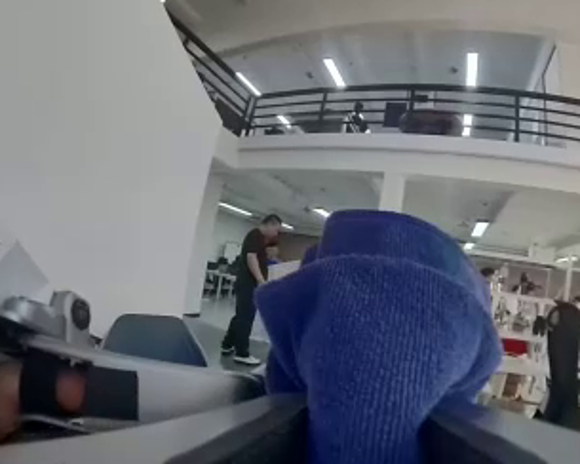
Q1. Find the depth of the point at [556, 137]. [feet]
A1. 7.8

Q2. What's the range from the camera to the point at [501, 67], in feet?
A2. 13.5

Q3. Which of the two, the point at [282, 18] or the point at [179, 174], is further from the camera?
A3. point at [282, 18]

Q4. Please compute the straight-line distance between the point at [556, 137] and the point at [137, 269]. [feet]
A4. 13.8

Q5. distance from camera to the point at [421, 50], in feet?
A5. 15.6

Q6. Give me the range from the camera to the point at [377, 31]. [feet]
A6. 12.8

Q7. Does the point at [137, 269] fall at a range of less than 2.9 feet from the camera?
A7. No.

